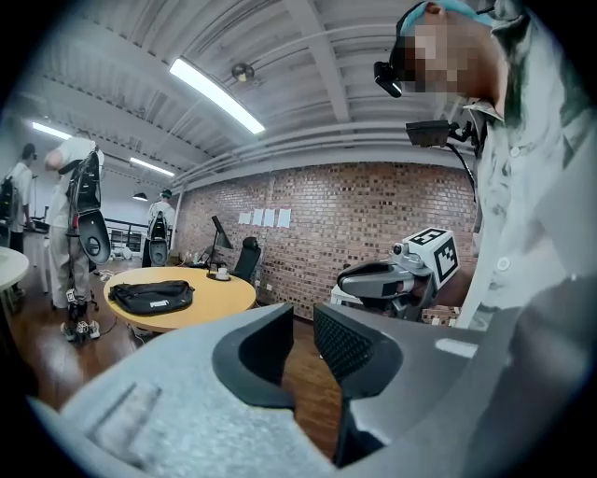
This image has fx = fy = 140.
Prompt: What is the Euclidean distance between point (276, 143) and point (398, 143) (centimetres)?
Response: 189.3 cm

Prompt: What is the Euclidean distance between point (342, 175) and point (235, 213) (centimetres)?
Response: 214.0 cm

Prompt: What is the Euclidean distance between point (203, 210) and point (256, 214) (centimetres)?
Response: 195.5 cm

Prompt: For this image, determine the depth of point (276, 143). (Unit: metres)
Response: 2.169 m

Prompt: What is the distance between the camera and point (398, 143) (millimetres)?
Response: 1401 mm

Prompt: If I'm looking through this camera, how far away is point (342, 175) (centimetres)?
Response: 190.7 cm

